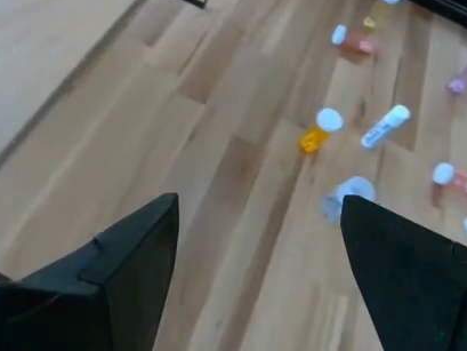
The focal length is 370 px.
<question>Give the along-axis distance from the fingertip plane to the white bottle seen at (397, 116). In mm, please.</question>
<answer>296 mm</answer>
<question>Give the along-axis distance from the fingertip plane to the white cap seen at (329, 120). In mm, please.</question>
<answer>280 mm</answer>
<question>how far is the white cap seen at (329, 120) off the gripper centerline, left or right? In mm, please.</question>
<answer>right 89 mm</answer>
<question>In the left-right direction, how far is the white bottle seen at (397, 116) from the fingers? In mm, please.</question>
<answer>right 168 mm</answer>
